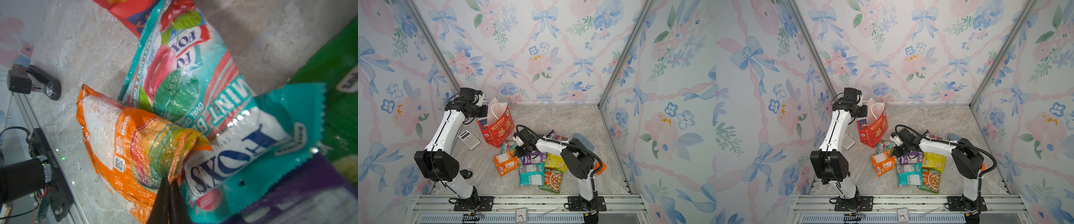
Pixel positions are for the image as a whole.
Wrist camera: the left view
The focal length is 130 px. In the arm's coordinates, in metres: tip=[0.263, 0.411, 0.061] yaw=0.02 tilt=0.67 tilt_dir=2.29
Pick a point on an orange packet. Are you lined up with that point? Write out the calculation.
Orange packet: at (120, 136)
Spot straight below the gripper: (167, 183)
Gap right in the picture ≈ -0.039 m
Gap up in the picture ≈ 0.032 m
Picture right, in the arm's axes = (cos(yaw), sin(yaw)) = (cos(0.02), sin(0.02)) = (1.000, 0.020)
Picture up, in the arm's axes = (-sin(yaw), cos(yaw)) = (-0.020, 1.000)
Move = gap right × picture right + gap up × picture up = -0.039 × (1.000, 0.020) + 0.032 × (-0.020, 1.000) = (-0.040, 0.031) m
Target = tip + move = (0.263, 0.411) + (-0.040, 0.031) = (0.223, 0.442) m
Distance to move = √((-0.040)² + 0.031²) = 0.051 m
Lined up (within 0.02 m)? 0.051 ≥ 0.02, so no
